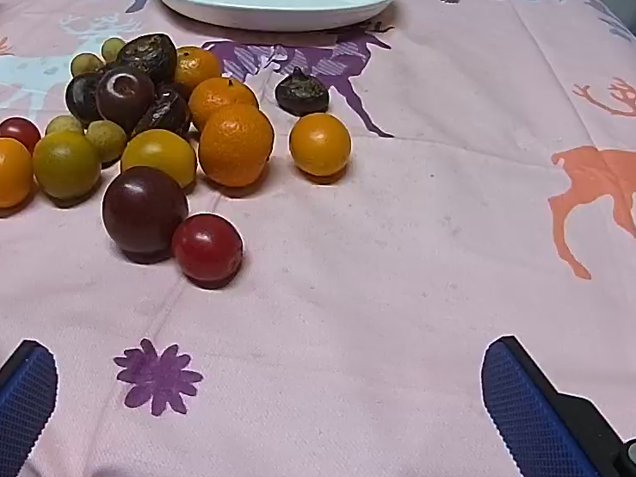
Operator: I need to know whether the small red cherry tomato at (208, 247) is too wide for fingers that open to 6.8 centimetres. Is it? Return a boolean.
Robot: false
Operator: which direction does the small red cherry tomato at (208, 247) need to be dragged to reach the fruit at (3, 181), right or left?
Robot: left
